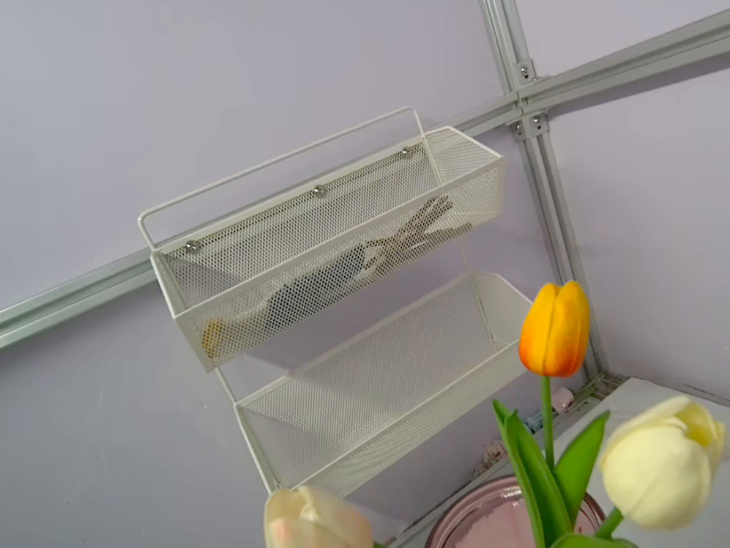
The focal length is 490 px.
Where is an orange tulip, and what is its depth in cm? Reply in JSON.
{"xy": [556, 324], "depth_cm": 23.2}
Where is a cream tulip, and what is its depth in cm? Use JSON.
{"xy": [316, 529], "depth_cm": 18.4}
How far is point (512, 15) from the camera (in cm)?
62.5
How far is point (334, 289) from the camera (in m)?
0.444
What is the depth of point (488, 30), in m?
0.639
